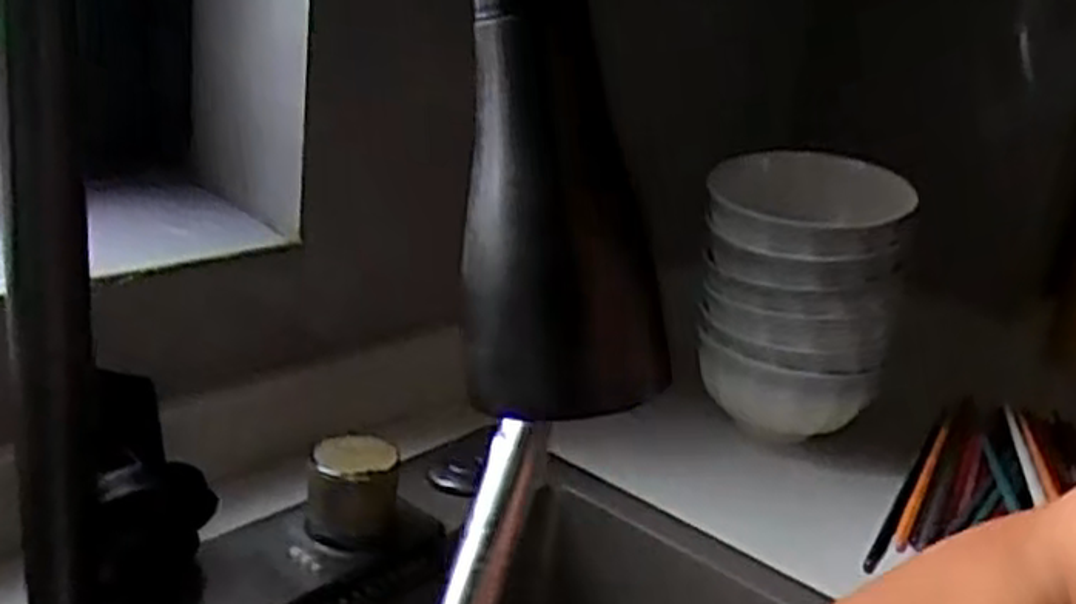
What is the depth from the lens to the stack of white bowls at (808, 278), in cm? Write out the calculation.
Edge pixels: (796, 150), (796, 442)
True size parallel to the image plane ≈ 19.7 cm
Size in the image = 442 − 150 = 292 px
Focal length ≈ 1040 px
Depth = focal length × true size / size in the image = 1040 × 19.7 / 292 = 70.2 cm
